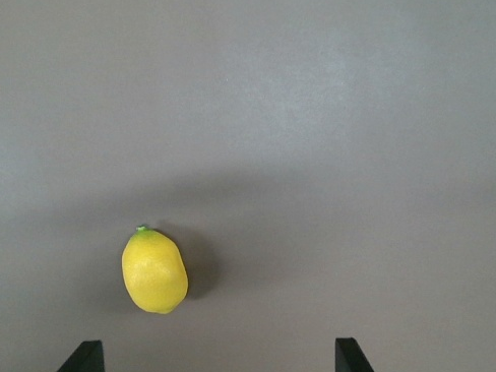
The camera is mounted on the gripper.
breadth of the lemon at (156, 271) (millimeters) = 62
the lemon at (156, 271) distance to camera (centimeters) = 38.3
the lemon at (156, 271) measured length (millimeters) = 95
